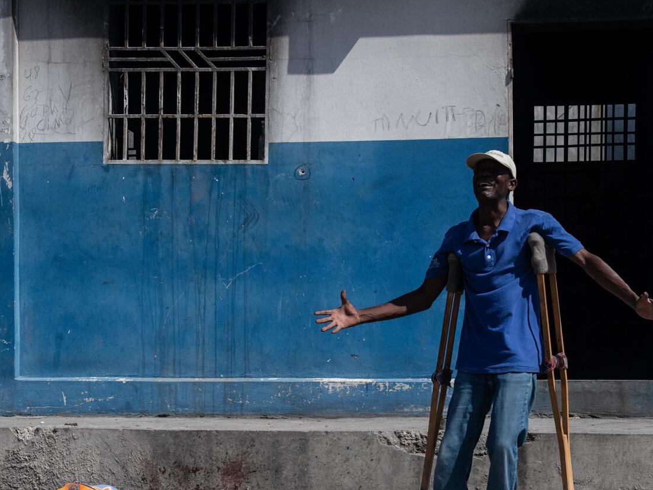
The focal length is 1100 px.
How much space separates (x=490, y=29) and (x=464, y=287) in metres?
2.26

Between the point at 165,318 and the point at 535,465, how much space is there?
8.15 ft

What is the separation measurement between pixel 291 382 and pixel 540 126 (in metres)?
2.51

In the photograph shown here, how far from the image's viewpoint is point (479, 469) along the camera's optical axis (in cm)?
583

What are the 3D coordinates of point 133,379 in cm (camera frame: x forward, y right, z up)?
(679, -120, -84)

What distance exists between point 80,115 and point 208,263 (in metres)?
1.26

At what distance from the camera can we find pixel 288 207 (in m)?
6.84

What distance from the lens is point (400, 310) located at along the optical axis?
5.17m

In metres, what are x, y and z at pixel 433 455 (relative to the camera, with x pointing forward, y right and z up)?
(5.35, 0.52, -1.03)

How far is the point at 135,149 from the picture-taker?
7.08m

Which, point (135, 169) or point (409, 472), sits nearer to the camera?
point (409, 472)

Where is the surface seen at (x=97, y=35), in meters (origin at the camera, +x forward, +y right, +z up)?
(7.02, -1.46, 1.34)

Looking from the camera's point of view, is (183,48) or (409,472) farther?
(183,48)

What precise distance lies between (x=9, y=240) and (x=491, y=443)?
11.5 feet

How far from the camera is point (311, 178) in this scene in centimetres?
684

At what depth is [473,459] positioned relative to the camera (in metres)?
5.81

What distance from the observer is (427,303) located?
17.2 feet

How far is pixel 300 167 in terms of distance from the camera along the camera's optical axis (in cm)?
685

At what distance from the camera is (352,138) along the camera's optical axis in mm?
6828

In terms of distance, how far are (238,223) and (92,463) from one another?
1.74 metres
